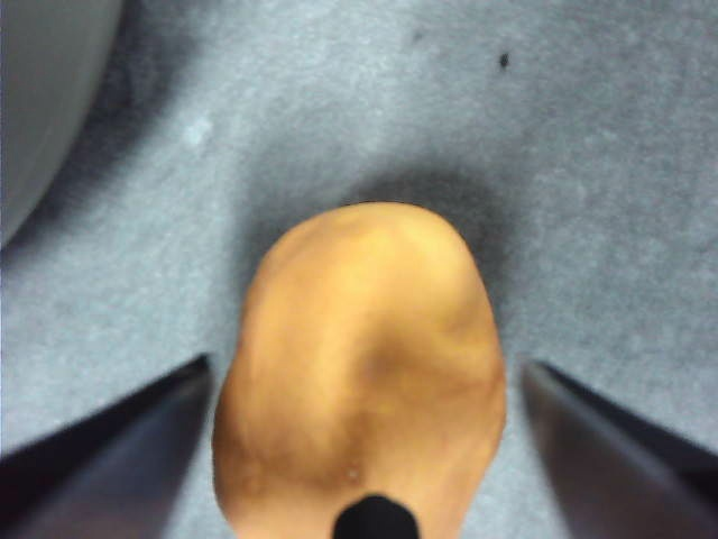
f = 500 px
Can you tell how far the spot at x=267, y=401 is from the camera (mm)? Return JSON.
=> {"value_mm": 95}
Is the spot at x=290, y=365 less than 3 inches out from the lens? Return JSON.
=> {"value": false}
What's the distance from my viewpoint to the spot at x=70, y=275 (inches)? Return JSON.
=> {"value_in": 6.0}
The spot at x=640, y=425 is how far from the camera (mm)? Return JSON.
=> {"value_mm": 94}
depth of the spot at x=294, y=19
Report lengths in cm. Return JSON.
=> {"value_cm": 14.1}
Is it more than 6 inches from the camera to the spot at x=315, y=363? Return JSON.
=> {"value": false}
